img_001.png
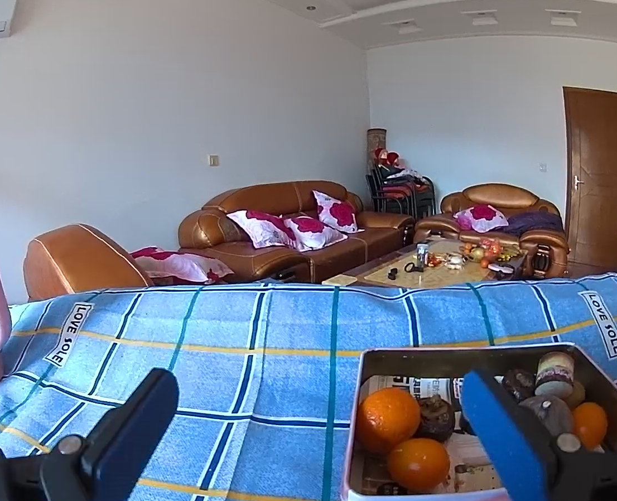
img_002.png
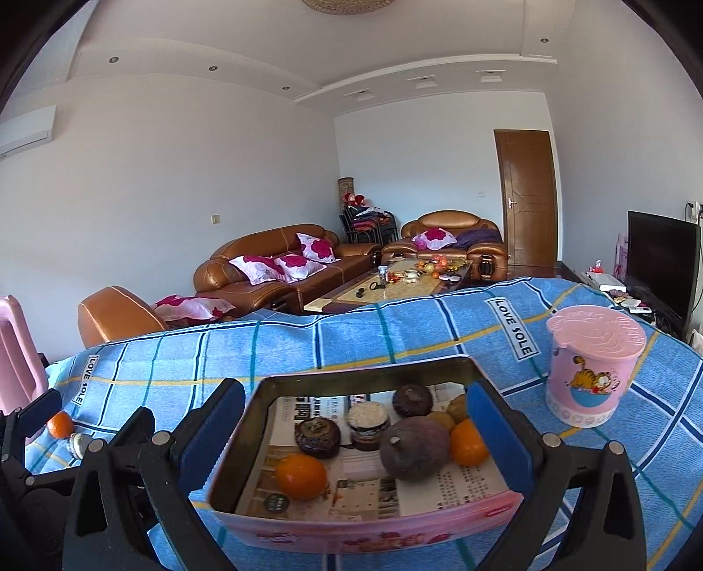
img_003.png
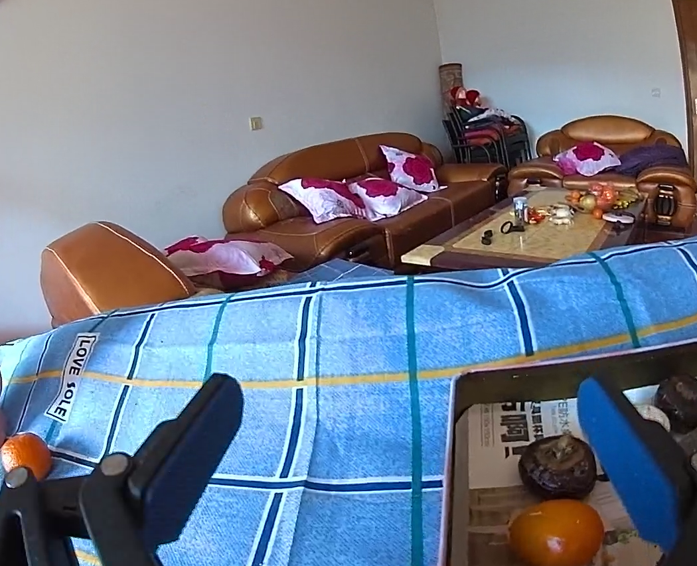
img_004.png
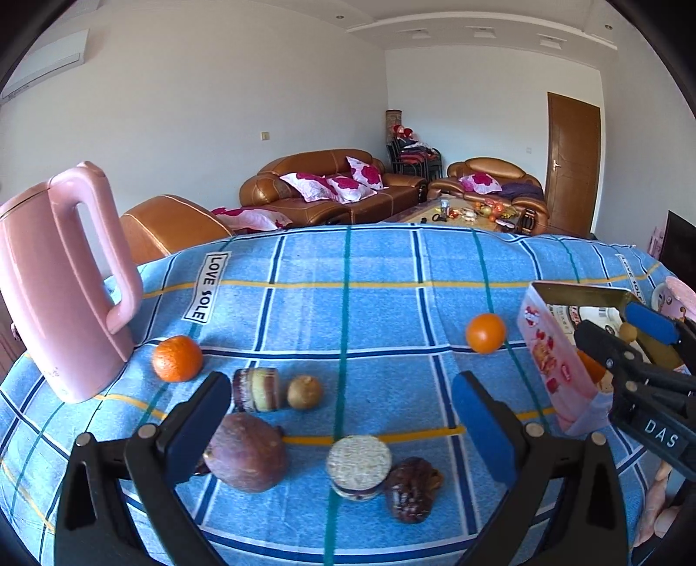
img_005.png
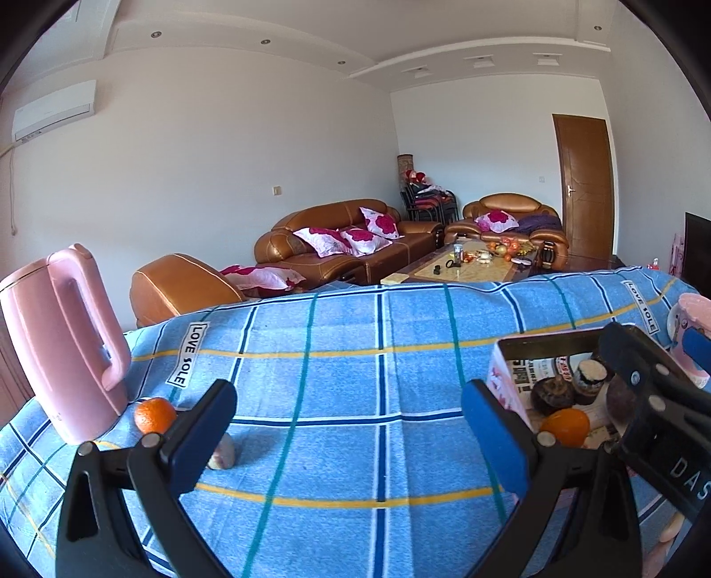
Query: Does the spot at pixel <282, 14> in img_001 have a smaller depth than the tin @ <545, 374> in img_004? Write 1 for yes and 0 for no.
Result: 0
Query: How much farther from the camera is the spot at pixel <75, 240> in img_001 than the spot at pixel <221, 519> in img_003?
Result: 0.85 m
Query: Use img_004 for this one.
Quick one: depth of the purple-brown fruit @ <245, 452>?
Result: 0.11 m
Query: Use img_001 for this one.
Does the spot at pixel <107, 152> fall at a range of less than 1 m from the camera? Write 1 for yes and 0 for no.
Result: 0
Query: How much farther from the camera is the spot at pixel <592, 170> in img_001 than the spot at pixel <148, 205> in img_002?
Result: 1.14 m
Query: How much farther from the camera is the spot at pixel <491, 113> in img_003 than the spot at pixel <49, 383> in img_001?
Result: 3.23 m
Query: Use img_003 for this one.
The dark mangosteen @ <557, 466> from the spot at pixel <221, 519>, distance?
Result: 0.18 m
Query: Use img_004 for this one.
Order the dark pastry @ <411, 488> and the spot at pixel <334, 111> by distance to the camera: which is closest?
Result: the dark pastry @ <411, 488>
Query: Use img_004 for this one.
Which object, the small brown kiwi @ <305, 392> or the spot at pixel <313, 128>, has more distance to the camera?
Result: the spot at pixel <313, 128>
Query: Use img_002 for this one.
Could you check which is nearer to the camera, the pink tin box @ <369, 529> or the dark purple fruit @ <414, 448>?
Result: the pink tin box
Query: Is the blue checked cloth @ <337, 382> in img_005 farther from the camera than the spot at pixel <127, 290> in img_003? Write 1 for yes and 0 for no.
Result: 0
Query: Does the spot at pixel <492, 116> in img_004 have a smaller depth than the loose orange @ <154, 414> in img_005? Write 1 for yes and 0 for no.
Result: 0
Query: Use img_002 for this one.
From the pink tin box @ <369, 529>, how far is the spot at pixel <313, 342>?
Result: 0.22 m
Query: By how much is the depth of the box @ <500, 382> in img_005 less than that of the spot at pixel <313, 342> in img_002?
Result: 0.11 m
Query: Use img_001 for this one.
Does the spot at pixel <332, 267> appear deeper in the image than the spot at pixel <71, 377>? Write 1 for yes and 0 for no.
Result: 1
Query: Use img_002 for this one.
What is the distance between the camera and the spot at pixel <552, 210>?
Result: 3.08 m
